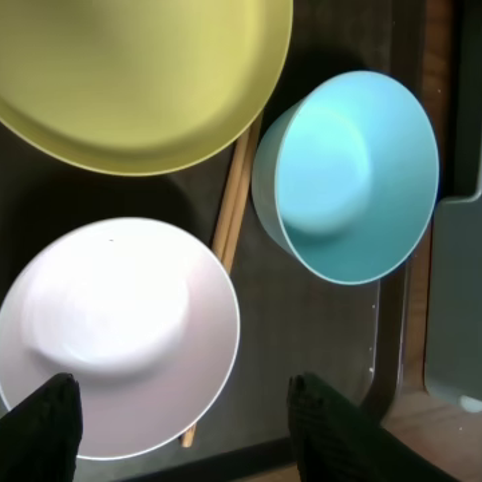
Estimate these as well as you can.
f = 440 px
how far do I still have to push forward to be even with the white bowl near 119,316
(in m) -> 0.134 m
Should the TCP slide left or right to align with the round yellow plate near 129,82? -> Left
In which lateral direction, left or right, does the white bowl near 119,316 sit relative to the gripper? -> Left
In image space from the wrist cam, does the gripper go up or down toward the round yellow plate near 129,82? -> Up
